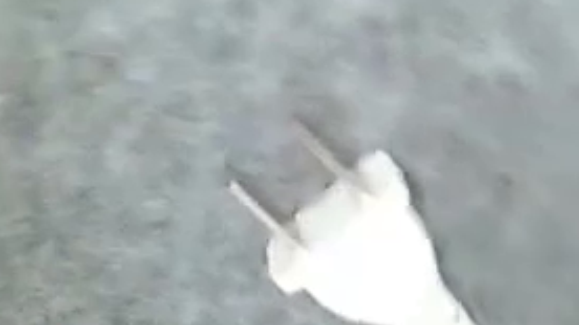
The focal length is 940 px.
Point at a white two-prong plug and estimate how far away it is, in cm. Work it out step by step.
Pixel: (355, 248)
Endpoints: (310, 294), (426, 233)
Size in pixels = √((426 − 310)² + (294 − 233)²) = 131 px
Physical size ≈ 2.1 cm
Depth = focal length × physical size ÷ size in pixels = 940 × 2.1 ÷ 131 = 15.1 cm
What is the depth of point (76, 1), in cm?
13.6
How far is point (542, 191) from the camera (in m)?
0.146
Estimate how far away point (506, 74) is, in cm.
13.8
